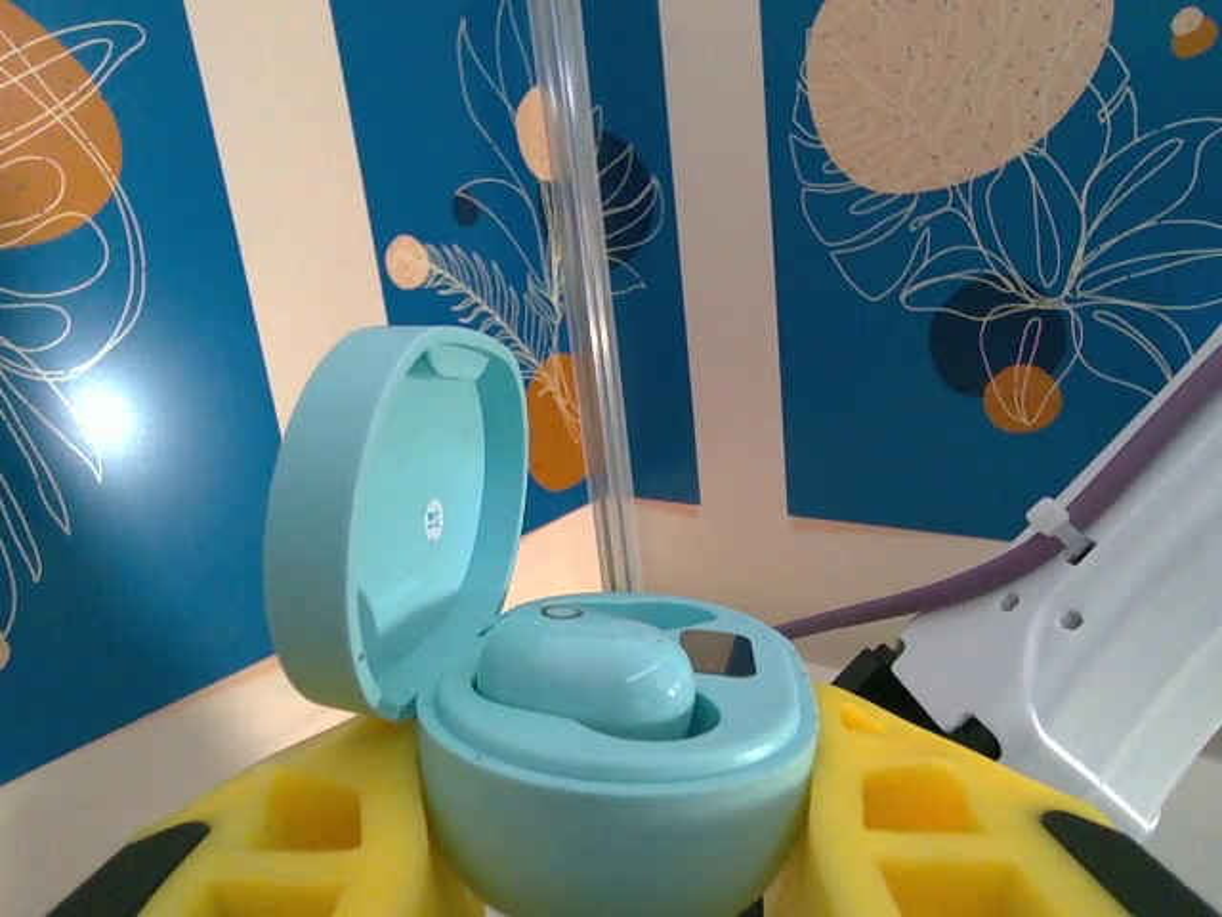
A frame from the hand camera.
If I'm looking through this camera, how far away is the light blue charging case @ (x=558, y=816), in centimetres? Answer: 5.8 centimetres
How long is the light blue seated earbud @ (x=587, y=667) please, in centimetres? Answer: 2.1 centimetres
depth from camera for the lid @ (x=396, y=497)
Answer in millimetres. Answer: 85 millimetres
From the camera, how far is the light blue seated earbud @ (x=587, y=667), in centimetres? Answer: 6.8 centimetres
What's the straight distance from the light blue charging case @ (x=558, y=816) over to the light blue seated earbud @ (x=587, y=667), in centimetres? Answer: 1.3 centimetres
